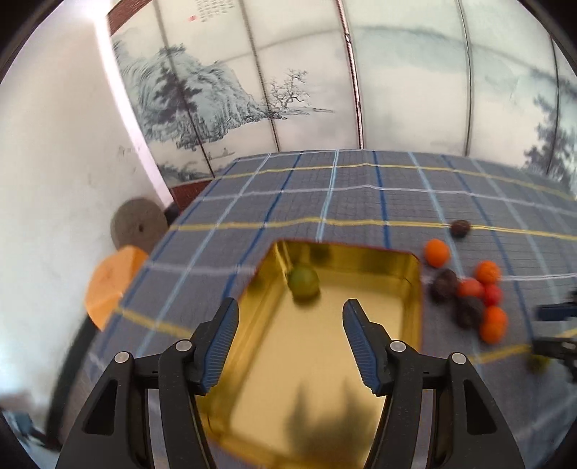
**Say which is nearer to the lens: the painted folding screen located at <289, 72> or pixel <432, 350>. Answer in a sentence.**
In the comparison between the painted folding screen located at <289, 72> and pixel <432, 350>, the closer to the camera is pixel <432, 350>.

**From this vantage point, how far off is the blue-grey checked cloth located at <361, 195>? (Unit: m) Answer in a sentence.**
The blue-grey checked cloth located at <361, 195> is at a depth of 0.396 metres.

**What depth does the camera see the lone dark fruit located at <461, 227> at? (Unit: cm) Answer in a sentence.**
Measured from the camera, the lone dark fruit located at <461, 227> is 25.9 centimetres away.

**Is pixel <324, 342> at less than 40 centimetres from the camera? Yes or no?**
yes

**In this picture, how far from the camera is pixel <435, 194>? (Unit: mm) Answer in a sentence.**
From the viewpoint of this photo, pixel <435, 194> is 359 millimetres away.

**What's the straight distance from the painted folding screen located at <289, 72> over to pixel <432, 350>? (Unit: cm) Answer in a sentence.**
Measured point to point, the painted folding screen located at <289, 72> and pixel <432, 350> are 107.9 centimetres apart.

